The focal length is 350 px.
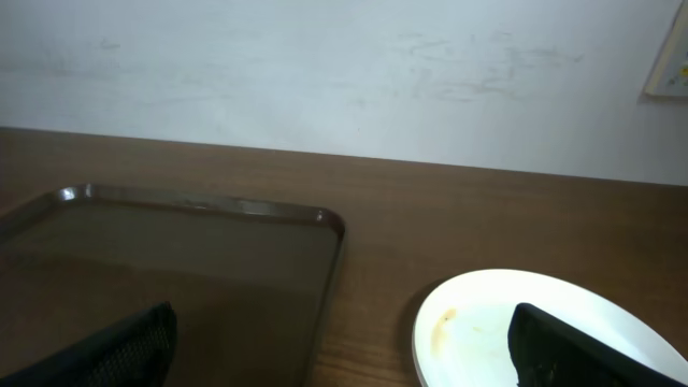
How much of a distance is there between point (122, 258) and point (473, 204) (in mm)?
445

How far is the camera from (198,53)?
59.6 centimetres

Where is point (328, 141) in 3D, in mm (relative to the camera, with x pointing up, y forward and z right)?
(92, 633, -23)

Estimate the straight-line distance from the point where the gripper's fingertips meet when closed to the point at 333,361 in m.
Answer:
0.203

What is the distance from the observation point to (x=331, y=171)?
58.0 cm

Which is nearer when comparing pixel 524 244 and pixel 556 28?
pixel 524 244

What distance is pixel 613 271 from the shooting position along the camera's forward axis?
0.375m

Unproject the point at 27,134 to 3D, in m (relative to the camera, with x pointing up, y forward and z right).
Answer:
(0.116, 0.700, -0.635)

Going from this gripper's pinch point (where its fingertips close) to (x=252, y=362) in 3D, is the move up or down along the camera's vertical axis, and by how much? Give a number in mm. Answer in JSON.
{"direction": "down", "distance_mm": 98}

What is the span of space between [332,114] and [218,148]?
22.7 cm

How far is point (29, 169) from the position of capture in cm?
56.3

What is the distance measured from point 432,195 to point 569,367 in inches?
17.95

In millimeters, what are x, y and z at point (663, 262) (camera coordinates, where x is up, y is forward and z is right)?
(-80, 391, 365)

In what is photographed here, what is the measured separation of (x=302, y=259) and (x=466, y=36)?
407 millimetres

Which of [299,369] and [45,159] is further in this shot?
[45,159]

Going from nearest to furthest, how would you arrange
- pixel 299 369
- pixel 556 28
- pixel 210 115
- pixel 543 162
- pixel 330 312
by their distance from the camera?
pixel 299 369
pixel 330 312
pixel 556 28
pixel 543 162
pixel 210 115

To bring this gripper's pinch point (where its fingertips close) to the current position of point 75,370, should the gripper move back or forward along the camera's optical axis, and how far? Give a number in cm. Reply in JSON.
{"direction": "back", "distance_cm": 3.3}

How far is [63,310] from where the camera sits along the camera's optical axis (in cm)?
31.1

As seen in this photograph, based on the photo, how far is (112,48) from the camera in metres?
0.618

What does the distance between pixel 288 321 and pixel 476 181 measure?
1.281 ft

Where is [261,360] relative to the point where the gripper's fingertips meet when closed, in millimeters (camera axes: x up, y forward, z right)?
(-97, 177, -62)

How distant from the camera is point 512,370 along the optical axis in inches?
10.36

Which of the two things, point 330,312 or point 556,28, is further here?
point 556,28

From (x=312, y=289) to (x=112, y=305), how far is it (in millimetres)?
184

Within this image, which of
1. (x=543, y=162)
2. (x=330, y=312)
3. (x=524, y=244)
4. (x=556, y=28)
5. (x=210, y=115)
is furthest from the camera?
(x=210, y=115)

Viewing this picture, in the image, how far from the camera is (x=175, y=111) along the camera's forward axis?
65.4 cm

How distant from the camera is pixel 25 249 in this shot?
1.261 ft
